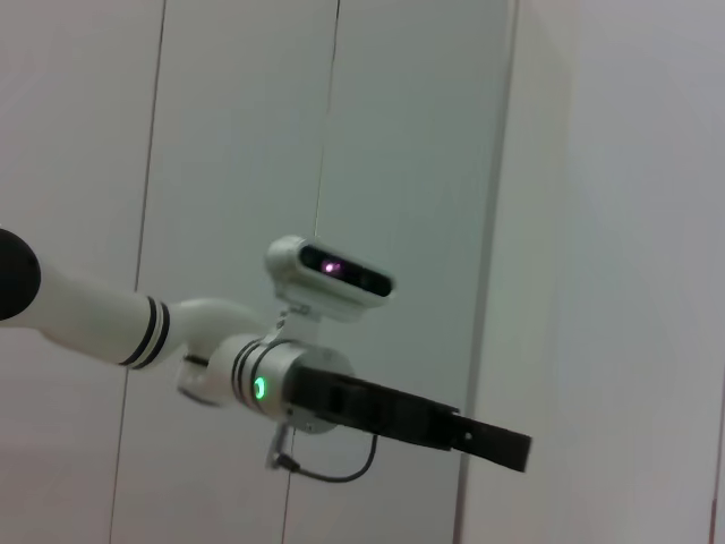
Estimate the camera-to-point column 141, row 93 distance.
1.123 m.
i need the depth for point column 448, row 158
1.156 m.
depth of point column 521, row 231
1.026 m.
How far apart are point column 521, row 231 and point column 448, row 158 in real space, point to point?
0.208 m.
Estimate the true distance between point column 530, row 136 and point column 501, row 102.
0.160 m.
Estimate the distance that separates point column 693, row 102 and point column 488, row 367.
0.603 m.
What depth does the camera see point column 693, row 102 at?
0.615 m.
